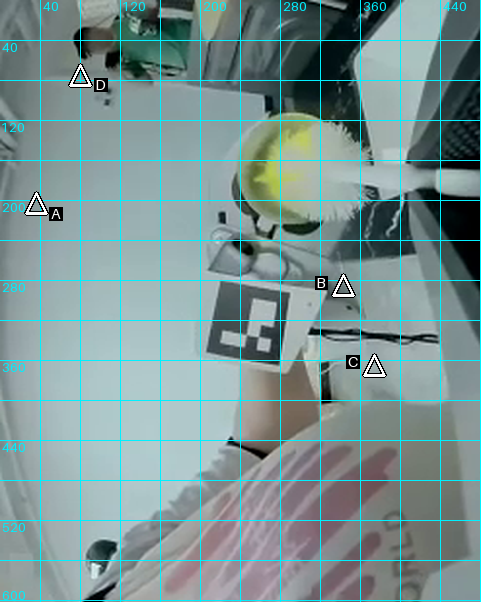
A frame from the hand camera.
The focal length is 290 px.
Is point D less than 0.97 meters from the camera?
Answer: no
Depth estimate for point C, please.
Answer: 1.91 meters
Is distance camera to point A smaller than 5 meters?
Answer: yes
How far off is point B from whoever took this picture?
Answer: 2.05 meters
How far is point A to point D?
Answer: 1.11 meters
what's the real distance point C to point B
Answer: 0.57 meters
